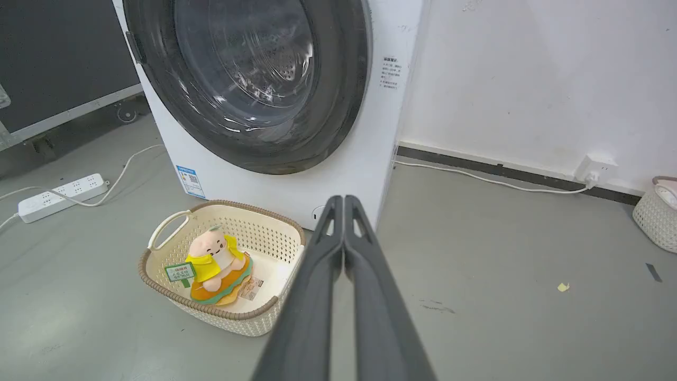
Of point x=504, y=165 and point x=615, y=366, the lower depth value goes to point x=615, y=366.
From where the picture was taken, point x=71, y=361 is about 47.5 cm away.
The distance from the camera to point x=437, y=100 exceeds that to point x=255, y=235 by 27.5 cm.
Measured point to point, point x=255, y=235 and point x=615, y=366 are 85.3 cm apart.
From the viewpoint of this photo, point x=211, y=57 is 55.3 cm away.
